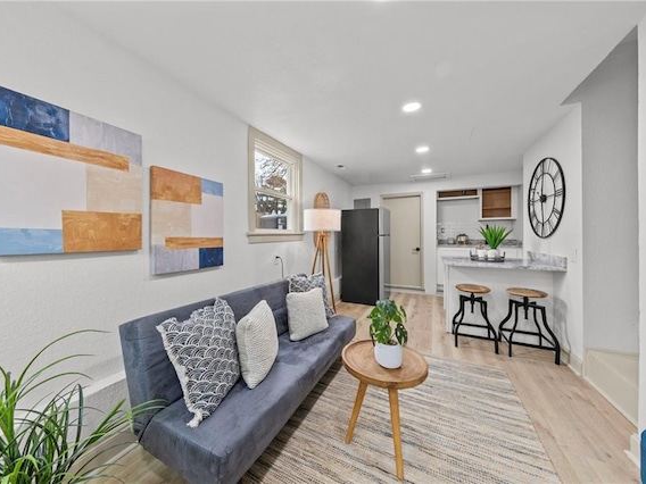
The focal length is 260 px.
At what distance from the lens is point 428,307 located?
14.9ft

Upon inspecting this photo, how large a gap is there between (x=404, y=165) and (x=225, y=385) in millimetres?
3999

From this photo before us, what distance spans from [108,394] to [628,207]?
4.00 meters

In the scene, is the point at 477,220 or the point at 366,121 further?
the point at 477,220

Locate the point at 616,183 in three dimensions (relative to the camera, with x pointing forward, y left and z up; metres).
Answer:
(2.25, -2.46, 0.49)

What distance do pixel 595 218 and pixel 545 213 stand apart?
851 mm

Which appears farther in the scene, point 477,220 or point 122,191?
point 477,220

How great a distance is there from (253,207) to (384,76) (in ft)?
5.41

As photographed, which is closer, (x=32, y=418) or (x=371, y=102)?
(x=32, y=418)

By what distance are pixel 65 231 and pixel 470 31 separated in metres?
2.46

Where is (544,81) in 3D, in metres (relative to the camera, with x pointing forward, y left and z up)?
(2.01, -1.66, 1.21)

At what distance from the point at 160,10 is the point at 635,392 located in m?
3.74

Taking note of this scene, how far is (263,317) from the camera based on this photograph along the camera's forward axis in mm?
1748

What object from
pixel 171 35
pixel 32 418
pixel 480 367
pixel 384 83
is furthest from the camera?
pixel 480 367

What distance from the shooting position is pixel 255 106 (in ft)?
7.49

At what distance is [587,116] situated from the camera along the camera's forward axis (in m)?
2.31

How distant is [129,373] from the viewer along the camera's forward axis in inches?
51.4

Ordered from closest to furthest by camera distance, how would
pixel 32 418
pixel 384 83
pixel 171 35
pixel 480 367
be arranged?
pixel 32 418 < pixel 171 35 < pixel 384 83 < pixel 480 367

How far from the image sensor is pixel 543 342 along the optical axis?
2.89 metres

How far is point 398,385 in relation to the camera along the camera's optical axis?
137 cm

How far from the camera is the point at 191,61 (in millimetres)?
1714

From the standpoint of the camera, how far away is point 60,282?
1.31 m

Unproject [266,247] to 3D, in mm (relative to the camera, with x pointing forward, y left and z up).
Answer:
(2961, 652, -60)
